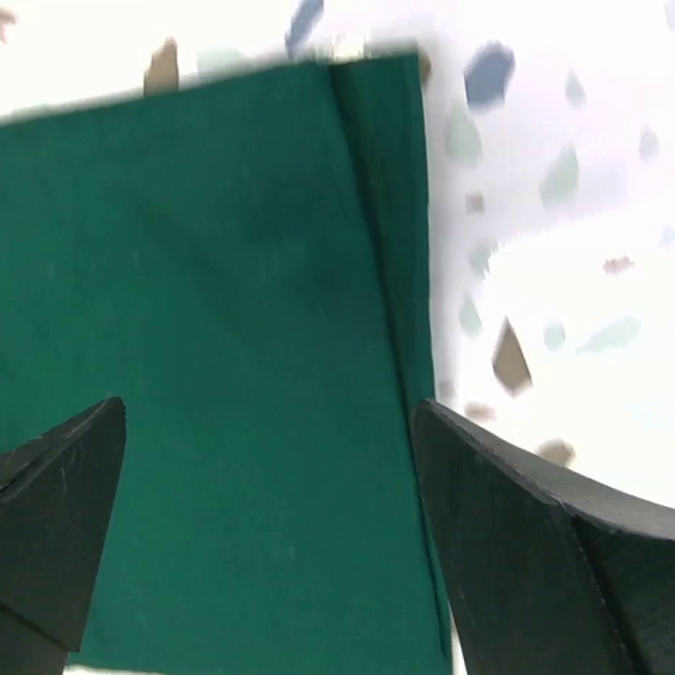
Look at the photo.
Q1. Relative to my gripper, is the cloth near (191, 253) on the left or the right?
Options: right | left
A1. left

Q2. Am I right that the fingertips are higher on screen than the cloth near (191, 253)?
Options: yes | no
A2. no

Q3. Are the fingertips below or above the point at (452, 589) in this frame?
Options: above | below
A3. above

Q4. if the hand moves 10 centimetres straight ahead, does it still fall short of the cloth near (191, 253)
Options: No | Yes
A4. No

